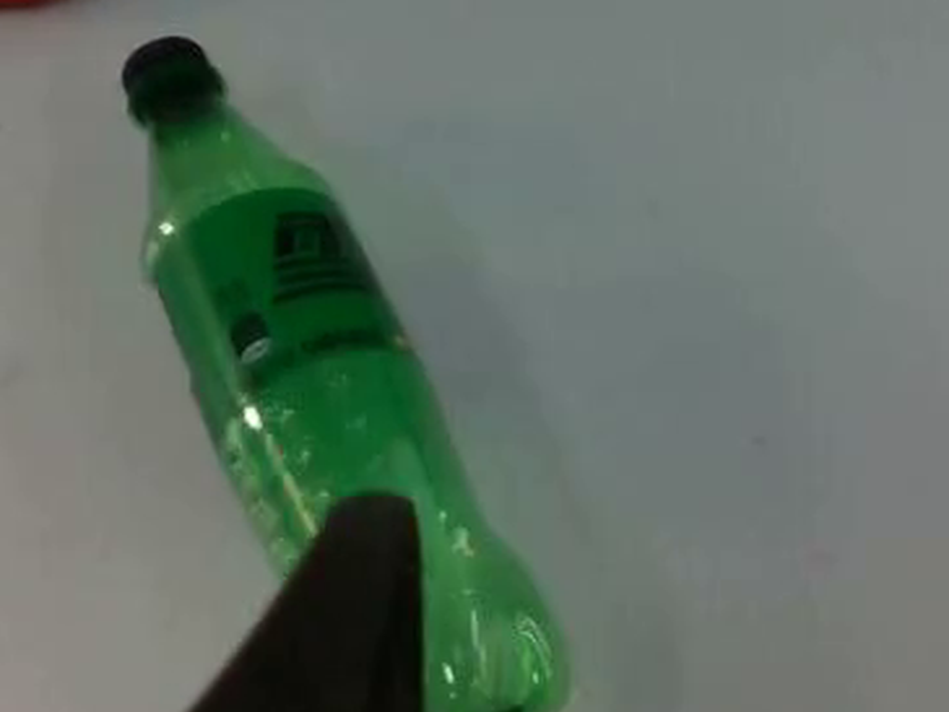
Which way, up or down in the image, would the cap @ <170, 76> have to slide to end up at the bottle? Down.
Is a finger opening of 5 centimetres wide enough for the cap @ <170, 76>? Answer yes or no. Yes.
